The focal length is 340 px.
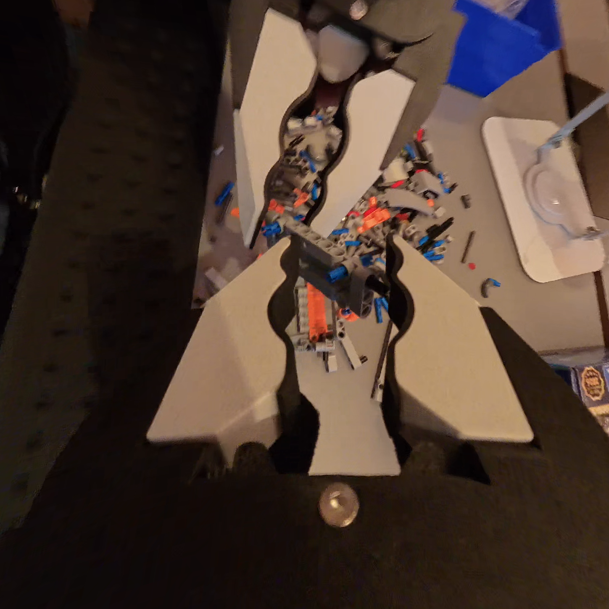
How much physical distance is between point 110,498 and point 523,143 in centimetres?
54.2

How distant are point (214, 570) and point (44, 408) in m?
0.23

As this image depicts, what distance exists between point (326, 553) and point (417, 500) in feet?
0.05

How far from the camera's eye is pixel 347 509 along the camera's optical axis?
0.06 meters

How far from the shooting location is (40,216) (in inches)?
9.42

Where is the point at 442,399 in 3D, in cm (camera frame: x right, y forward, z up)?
(2.9, 6.8, -1.9)

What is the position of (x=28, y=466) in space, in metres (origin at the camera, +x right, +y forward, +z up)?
(-0.153, 0.225, -0.089)

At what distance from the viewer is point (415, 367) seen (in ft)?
0.25

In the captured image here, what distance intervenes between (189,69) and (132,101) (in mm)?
56

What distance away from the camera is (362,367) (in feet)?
1.01

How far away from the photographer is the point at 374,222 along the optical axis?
0.32 meters

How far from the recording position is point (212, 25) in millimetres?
293

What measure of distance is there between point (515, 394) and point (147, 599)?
0.221ft

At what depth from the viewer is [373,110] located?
14.2 centimetres

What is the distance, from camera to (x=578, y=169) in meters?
0.44

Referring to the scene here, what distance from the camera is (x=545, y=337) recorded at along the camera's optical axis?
37.6 centimetres

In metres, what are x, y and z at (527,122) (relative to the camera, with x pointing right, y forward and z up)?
(0.318, 0.417, 0.257)

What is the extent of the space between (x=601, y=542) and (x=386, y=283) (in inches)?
3.58
